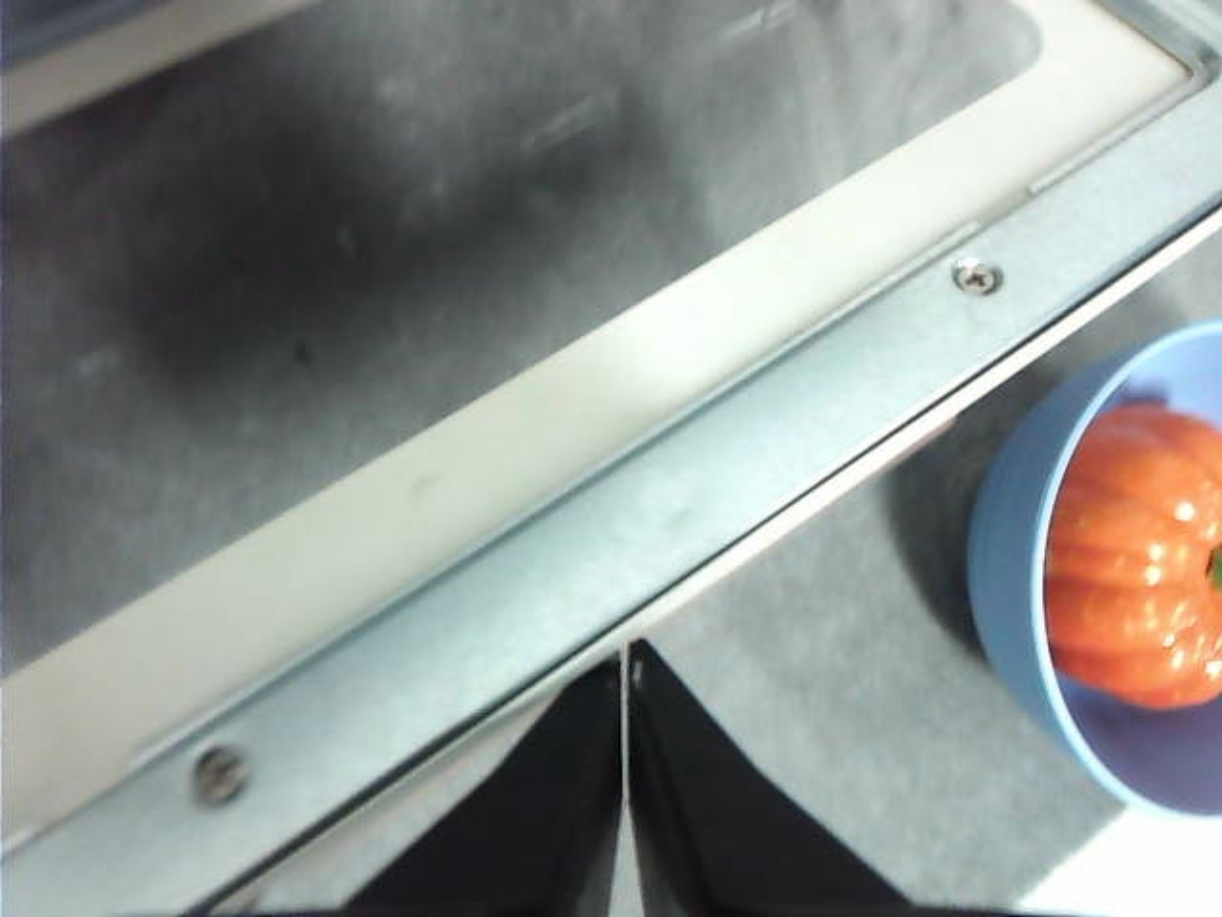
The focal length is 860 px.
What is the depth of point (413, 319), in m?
0.221
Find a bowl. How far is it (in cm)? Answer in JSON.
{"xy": [1156, 759], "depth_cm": 25.4}
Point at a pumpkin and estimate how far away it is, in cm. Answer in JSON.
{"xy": [1135, 535], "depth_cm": 22.4}
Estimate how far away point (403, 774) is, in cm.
11.9
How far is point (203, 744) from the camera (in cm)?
12.3
